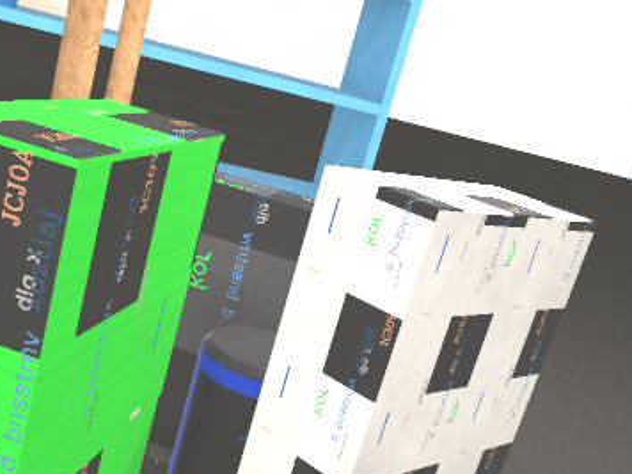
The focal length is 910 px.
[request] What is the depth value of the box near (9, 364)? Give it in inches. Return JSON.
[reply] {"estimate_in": 11.1}
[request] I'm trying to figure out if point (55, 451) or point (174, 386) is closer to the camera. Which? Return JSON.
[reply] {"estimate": "point (55, 451)"}
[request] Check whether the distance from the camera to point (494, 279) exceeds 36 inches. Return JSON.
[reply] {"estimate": false}
